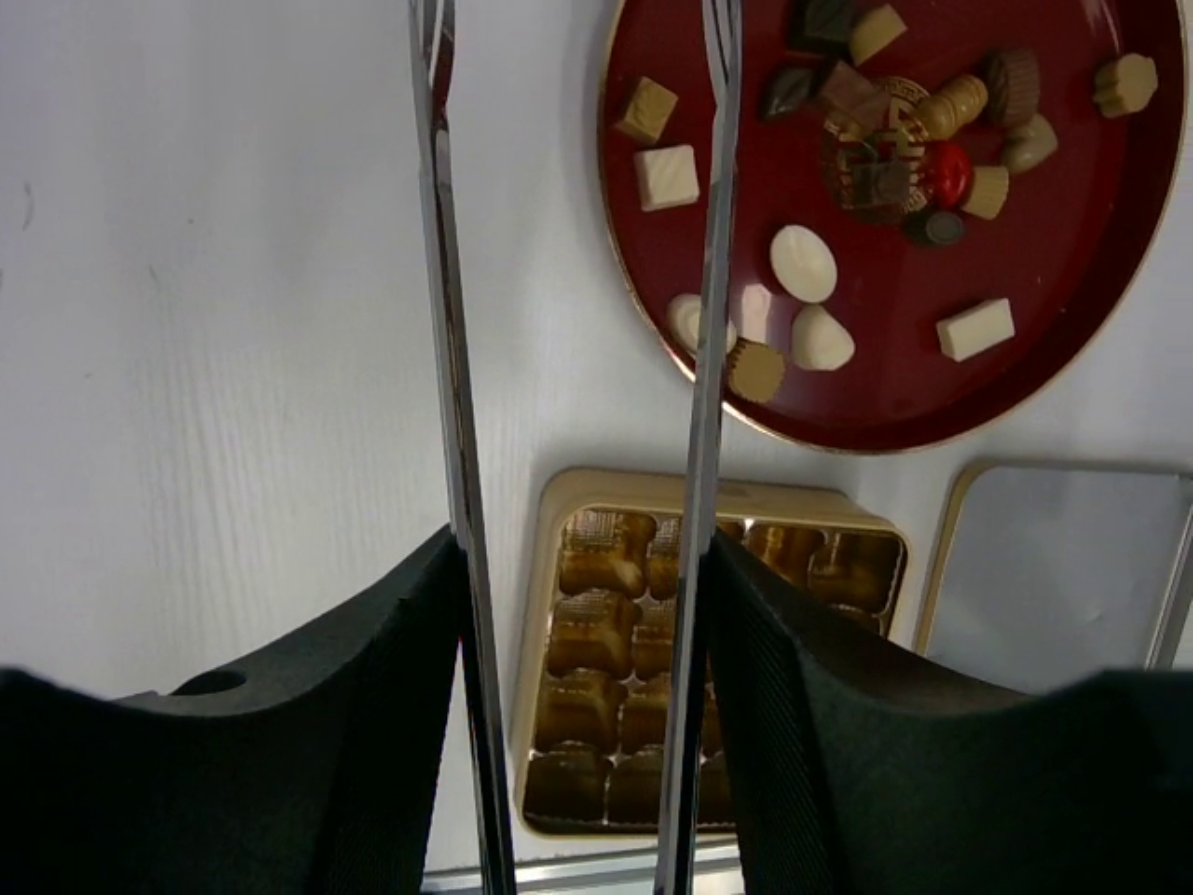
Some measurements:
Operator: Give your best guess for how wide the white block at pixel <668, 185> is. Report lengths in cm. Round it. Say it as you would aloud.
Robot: three centimetres
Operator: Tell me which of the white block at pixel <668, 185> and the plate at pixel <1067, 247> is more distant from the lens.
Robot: the plate
